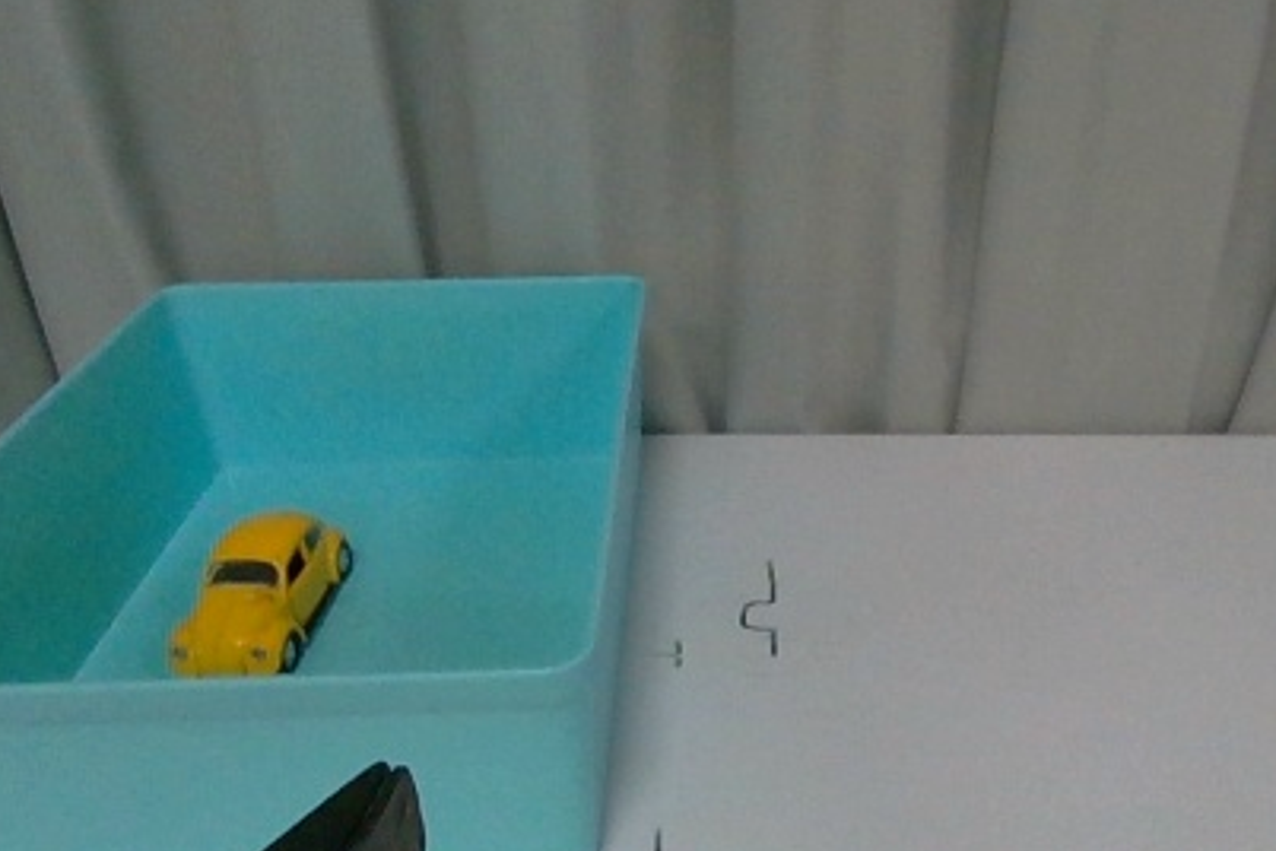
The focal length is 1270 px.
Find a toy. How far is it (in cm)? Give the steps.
Position in the image: (277, 566)
Edges: (205, 575), (310, 627)
Apparent size = sqrt((310 - 205)^2 + (627 - 575)^2) = 117 px
True size: about 4.6 cm
Distance from the camera = focal length * true size / apparent size = 1270 * 4.6 / 117 = 49.9 cm
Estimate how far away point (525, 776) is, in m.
0.369
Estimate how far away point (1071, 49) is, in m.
0.543
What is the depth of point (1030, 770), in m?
0.479
